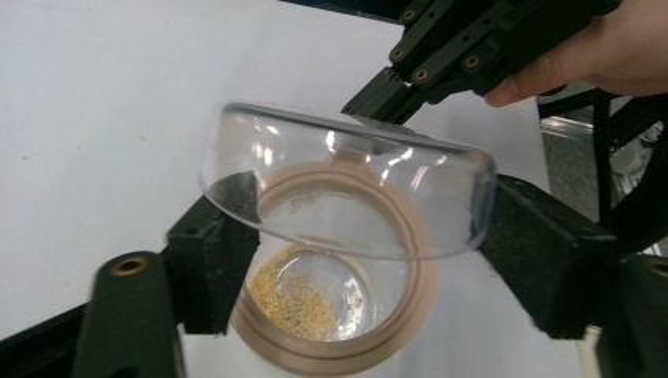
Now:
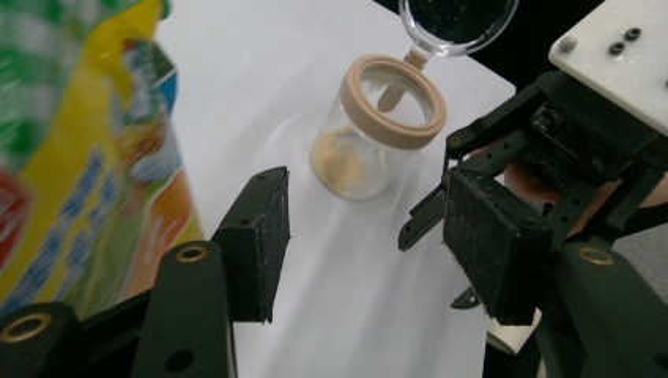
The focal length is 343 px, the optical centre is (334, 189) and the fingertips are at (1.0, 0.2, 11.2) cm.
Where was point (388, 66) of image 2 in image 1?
[308, 183]
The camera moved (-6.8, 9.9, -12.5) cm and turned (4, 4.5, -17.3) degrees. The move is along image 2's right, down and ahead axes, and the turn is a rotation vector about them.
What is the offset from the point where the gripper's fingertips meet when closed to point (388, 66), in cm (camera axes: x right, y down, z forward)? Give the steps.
In image 1: (308, 183)
Lens distortion: small
With the camera's turn undone = (308, 183) rotated by (-4, -4.5, 17.3) degrees = (280, 195)
Shift in y = 195 - 66 = 129 px
Pixels from centre = 195 - 189 = 6 px
Depth = (focal length * move down - pixels from centre * move ahead) / shift = (343 * 9.9 - 6 * (-12.5)) / 129 = (3395.7 - (-75)) / 129 = 3470.7 / 129 = 26.9 cm
Right of the camera = (x - centre x) * depth / focal length = (388 - 334) * 26.9 / 343 = 4.2 cm
Down from the camera = (y - centre y) * depth / focal length = (66 - 189) * 26.9 / 343 = -9.6 cm
Offset = (right, down, depth) - fingertips = (4.2, -9.6, 26.9) - (1.0, 0.2, 11.2) = (3.2, -9.8, 15.7) cm
Between the fingers? no
